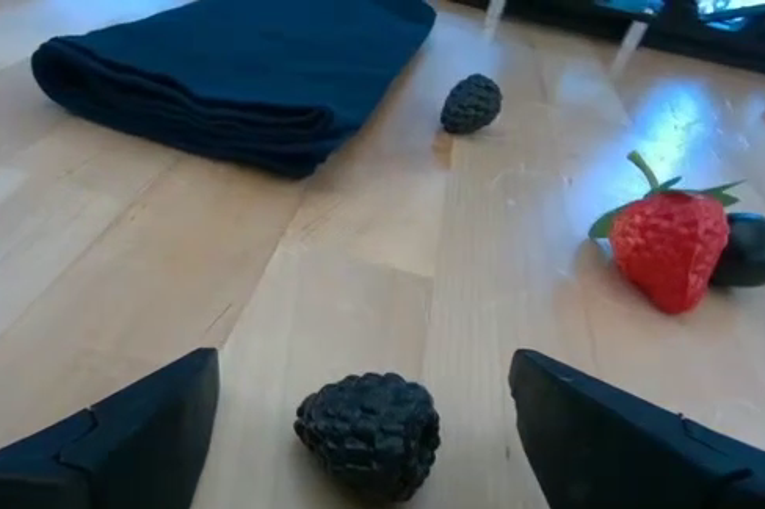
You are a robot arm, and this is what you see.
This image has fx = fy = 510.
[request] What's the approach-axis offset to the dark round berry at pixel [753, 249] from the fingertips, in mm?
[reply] 56 mm
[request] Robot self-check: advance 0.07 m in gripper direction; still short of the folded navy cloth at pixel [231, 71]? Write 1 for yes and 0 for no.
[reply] 1
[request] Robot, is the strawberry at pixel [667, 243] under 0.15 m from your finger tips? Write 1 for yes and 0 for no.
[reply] 1
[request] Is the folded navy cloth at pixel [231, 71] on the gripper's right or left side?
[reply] left
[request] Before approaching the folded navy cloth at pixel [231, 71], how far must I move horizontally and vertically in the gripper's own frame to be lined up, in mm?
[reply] left 41 mm, then up 67 mm
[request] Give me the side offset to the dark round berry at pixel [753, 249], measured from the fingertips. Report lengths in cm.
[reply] right 12.8 cm
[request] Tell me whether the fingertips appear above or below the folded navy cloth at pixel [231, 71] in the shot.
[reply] below
